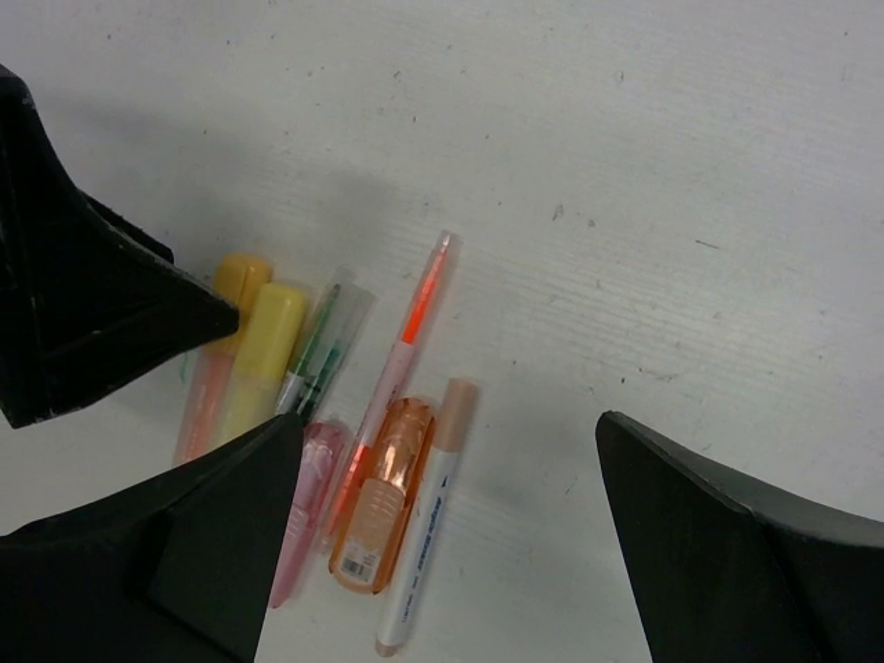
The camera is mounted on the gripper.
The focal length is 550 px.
Check this for me: is the stubby translucent yellow cap @ (281,307) narrower than 10 mm?
No
Should the orange highlighter @ (366,551) go down or up in the frame in order to reach the white pen @ (459,404)?
Up
The orange highlighter @ (366,551) won't move. To reach it, does the stubby translucent yellow cap @ (281,307) go up or down in the image?
Down
The stubby translucent yellow cap @ (281,307) is the target. Which way does the white pen @ (459,404) have to move in the image to reach it, right or left?
Left
Is the orange highlighter @ (366,551) too wide to fit in the gripper, which opens to 60 mm?
No
